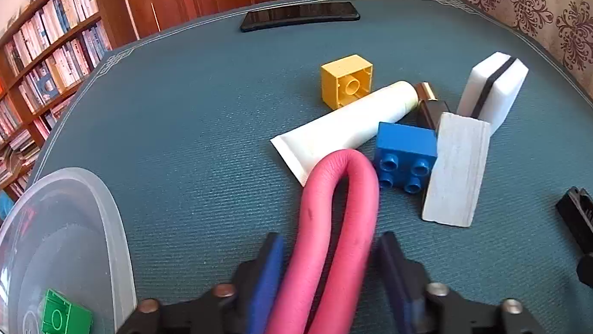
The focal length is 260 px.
If you scatter-plot the objects' pixel coordinates on matplotlib's default y-up axes without inverting them, which of the white tube at [348, 129] or the phone is plotted higher?
The white tube.

After turning this image a quarter turn counterclockwise, is the white block at [458, 170] below or above the phone?
Above.

Which way does the blue brick at [406, 153] slide in the picture if it's pulled away from the phone, right or left?
Right.

If the photo were flipped upside down, which of the white block at [458, 170] or the phone would end up nearer the top edge?
The white block.

If the image were flipped horizontally, which would be further left, the white sponge or the white tube at [348, 129]?
The white sponge.

A rangefinder aimed at the phone accidentally measured the bent pink foam tube at [353, 236] instead. Is the resulting reading for the phone too low or too high?
Too low.

